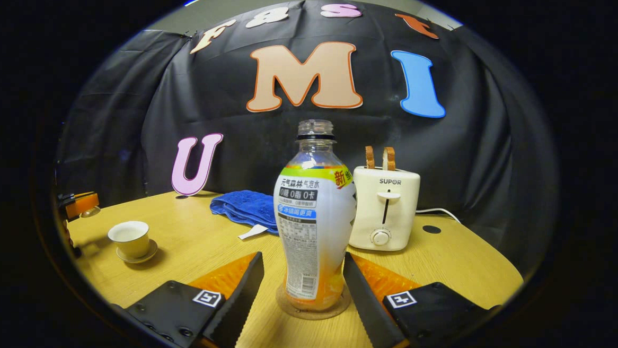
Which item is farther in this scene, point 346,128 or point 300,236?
point 346,128

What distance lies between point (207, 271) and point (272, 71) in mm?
661

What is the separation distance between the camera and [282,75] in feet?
1.614

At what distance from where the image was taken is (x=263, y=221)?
0.361 m

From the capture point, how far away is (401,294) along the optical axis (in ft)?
0.196

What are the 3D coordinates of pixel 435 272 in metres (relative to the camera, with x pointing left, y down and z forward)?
(-0.208, 0.176, 0.171)

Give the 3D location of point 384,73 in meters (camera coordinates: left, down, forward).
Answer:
(-0.243, -0.375, 0.420)

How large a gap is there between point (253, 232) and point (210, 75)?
0.797m

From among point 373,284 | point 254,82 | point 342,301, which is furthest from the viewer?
point 254,82

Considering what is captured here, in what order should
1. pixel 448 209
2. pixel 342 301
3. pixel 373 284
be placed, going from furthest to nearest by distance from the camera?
pixel 448 209
pixel 342 301
pixel 373 284

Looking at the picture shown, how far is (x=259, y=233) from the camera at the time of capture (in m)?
0.336

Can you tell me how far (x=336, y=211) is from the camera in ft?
0.321

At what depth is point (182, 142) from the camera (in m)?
0.641

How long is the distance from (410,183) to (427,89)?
0.418 meters

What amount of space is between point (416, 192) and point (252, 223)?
1.142 feet

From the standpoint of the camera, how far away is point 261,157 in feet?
1.889

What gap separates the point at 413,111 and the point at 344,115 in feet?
0.721

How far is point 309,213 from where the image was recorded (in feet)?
0.316

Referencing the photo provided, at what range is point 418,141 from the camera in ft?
1.402

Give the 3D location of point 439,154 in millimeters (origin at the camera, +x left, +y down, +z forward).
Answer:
(-395, -76, 400)

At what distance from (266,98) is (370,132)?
36.4cm

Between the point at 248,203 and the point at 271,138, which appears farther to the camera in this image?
the point at 271,138

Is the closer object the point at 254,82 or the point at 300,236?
the point at 300,236
